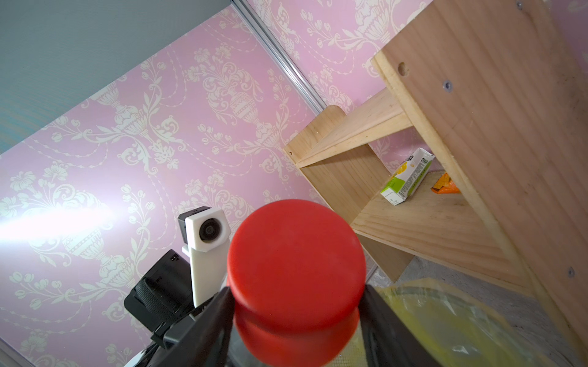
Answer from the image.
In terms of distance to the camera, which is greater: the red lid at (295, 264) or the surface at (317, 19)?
surface at (317, 19)

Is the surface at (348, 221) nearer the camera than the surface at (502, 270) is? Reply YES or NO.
NO.

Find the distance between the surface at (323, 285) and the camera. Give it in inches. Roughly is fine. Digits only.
3

